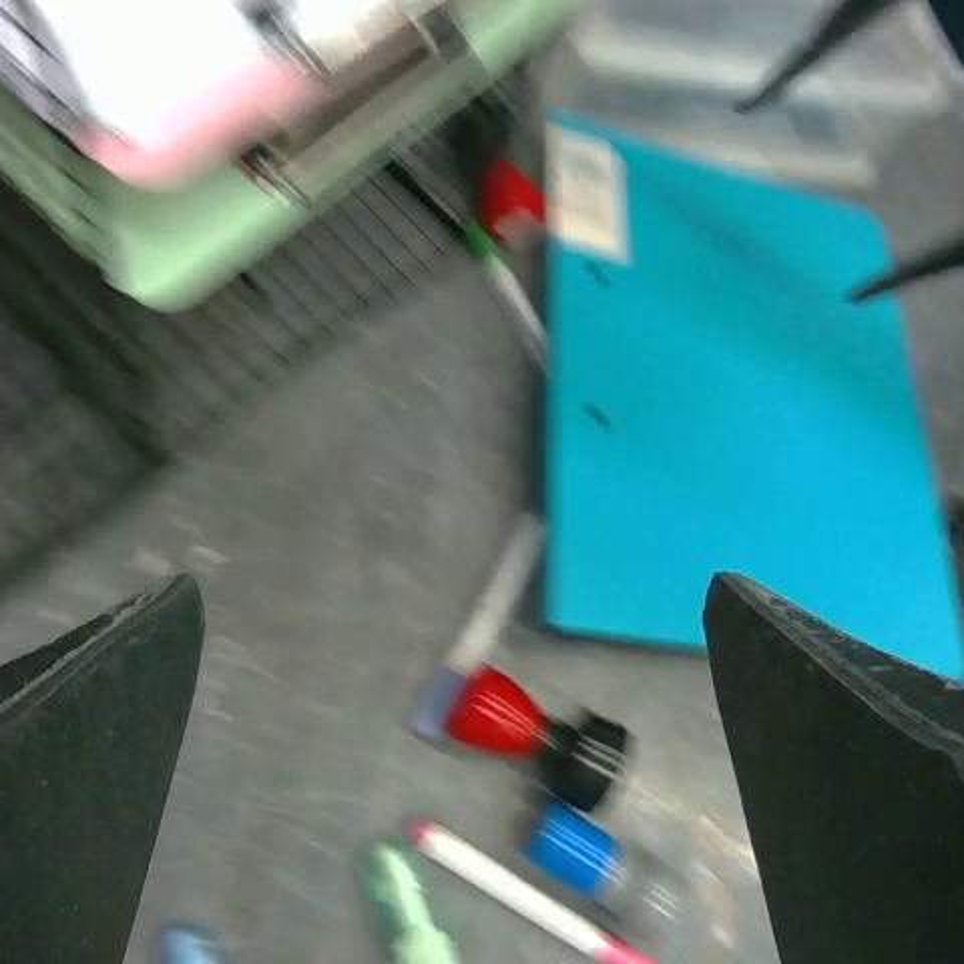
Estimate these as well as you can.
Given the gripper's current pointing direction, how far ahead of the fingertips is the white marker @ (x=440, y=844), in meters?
0.036 m
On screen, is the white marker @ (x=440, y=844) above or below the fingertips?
below
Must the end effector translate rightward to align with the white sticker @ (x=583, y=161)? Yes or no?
yes
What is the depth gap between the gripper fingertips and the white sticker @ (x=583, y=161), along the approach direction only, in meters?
0.381 m
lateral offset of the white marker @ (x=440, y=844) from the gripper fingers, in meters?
left 0.008 m
